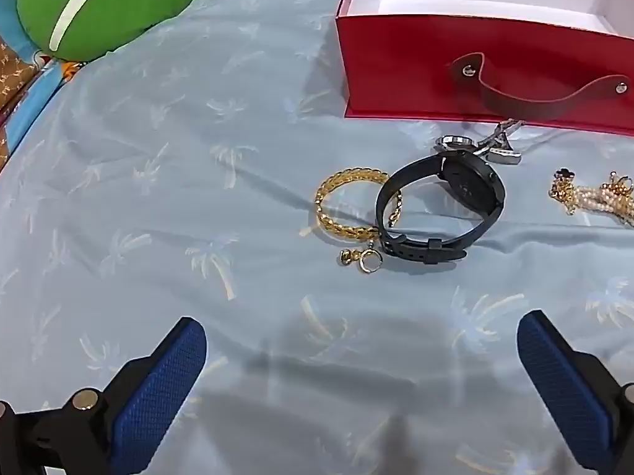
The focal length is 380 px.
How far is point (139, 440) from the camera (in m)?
0.063
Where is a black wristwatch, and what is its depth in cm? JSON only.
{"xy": [473, 181], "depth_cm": 22.4}
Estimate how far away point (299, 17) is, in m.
0.452
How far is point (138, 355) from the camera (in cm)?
20.5
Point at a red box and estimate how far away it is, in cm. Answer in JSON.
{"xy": [449, 28], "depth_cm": 23.7}
